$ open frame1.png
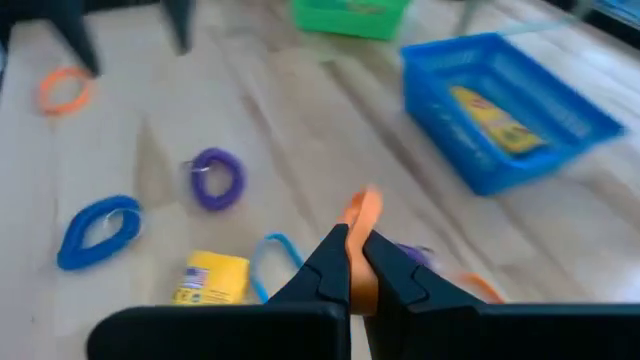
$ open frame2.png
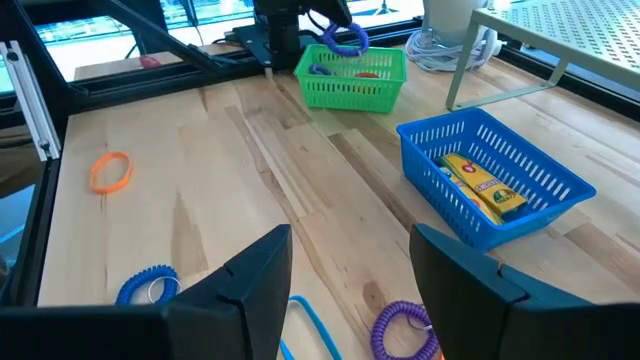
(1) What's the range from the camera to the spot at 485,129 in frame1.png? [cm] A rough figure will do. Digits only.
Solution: 29
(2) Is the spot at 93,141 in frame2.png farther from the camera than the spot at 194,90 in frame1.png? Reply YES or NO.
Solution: YES
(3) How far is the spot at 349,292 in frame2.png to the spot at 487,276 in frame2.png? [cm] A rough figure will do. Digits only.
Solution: 21
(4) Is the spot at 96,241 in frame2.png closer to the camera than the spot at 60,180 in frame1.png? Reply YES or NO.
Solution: NO
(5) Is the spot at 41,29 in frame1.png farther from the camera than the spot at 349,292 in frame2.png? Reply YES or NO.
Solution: YES
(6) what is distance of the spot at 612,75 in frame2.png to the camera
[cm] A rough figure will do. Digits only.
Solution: 28
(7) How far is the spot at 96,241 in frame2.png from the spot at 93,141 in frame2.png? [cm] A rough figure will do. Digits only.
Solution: 18
